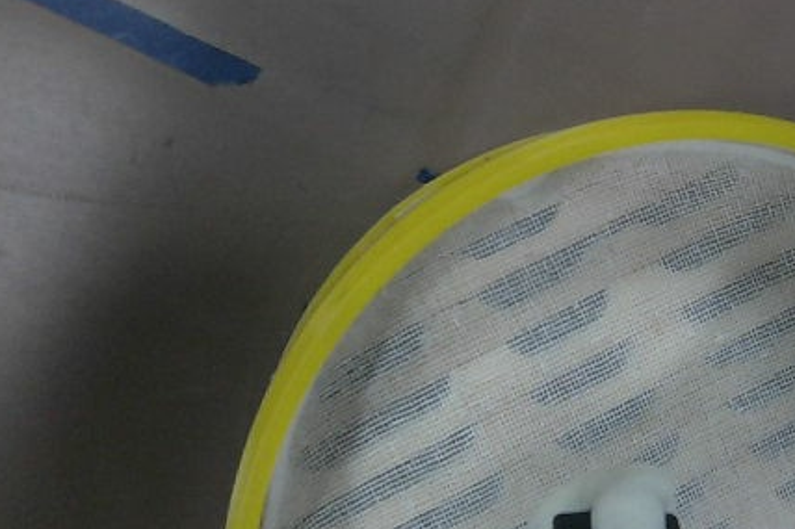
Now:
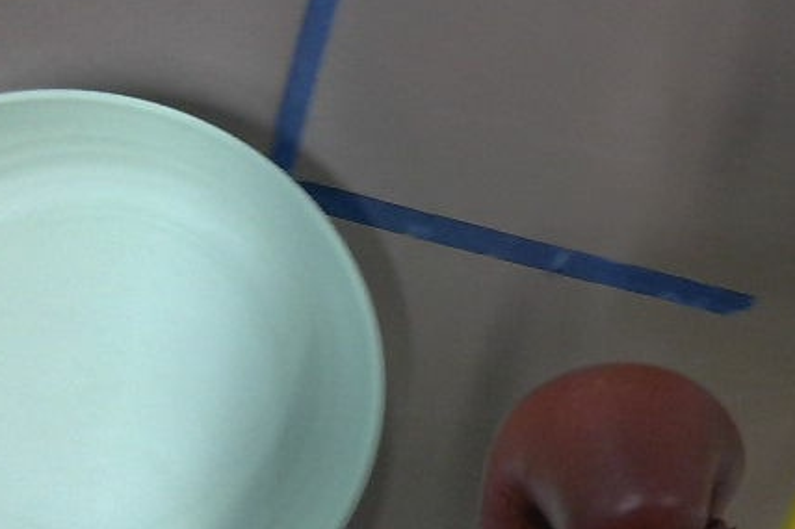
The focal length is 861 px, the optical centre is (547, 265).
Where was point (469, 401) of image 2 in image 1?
out of view
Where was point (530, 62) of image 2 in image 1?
out of view
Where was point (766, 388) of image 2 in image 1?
[262, 202]
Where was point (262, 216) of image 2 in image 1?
out of view
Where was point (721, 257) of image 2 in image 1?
[215, 0]
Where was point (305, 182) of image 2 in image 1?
out of view
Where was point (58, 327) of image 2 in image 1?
out of view
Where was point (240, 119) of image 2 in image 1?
out of view
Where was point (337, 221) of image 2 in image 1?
out of view
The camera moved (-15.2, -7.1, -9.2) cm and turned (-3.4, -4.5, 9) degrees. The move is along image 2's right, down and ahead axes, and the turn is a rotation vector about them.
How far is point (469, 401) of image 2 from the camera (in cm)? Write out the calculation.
In image 1: out of view, so can't triangulate
Depth ≈ 32.7 cm
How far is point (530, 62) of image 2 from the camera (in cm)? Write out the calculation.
In image 1: out of view, so can't triangulate
Depth ≈ 31.5 cm
